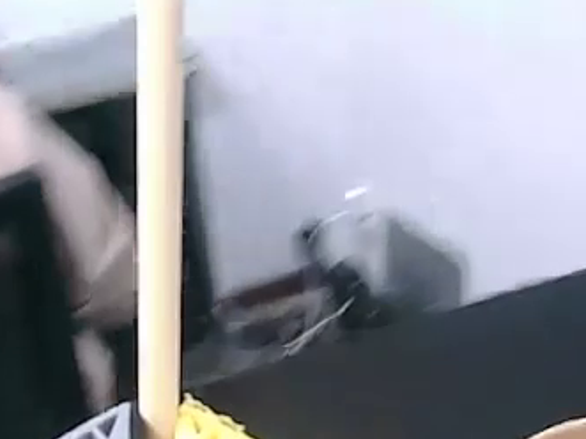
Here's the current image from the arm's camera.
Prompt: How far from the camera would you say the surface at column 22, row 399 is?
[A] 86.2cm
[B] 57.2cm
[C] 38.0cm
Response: [B] 57.2cm

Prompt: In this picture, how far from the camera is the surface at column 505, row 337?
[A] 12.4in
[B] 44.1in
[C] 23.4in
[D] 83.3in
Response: [C] 23.4in

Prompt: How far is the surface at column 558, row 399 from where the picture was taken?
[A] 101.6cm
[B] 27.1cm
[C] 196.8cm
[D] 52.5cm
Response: [D] 52.5cm

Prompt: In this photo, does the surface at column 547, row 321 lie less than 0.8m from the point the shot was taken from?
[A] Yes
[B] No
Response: [A] Yes

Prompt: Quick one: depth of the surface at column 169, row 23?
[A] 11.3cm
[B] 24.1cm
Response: [A] 11.3cm

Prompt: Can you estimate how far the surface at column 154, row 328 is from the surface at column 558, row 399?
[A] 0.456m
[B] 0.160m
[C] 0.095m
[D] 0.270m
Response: [A] 0.456m

